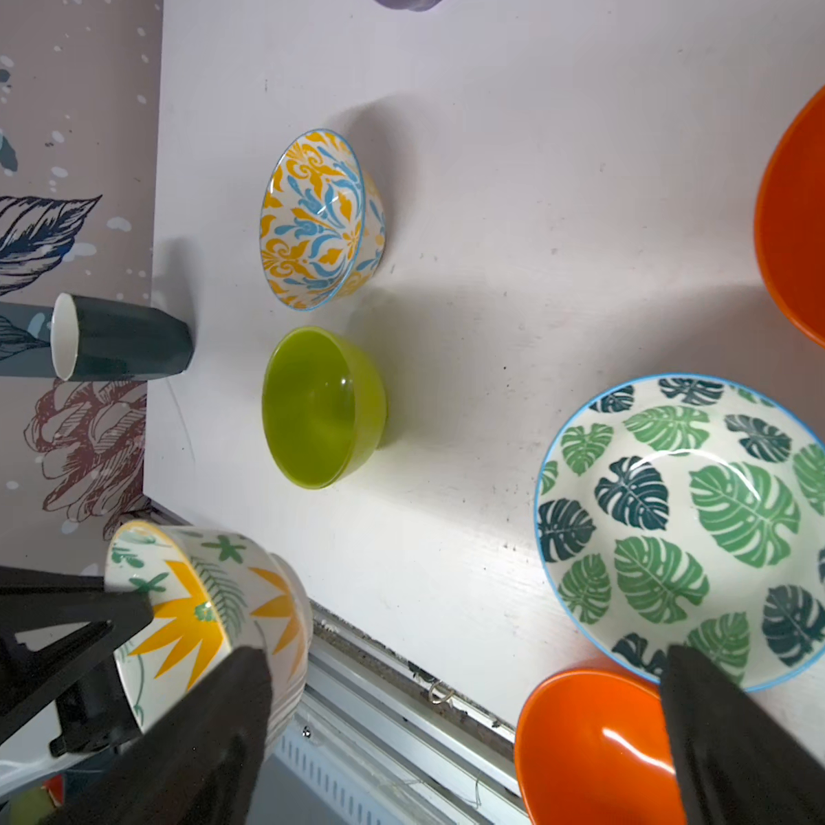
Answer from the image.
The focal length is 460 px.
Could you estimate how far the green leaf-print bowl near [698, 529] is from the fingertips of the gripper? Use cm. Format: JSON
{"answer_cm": 17.1}
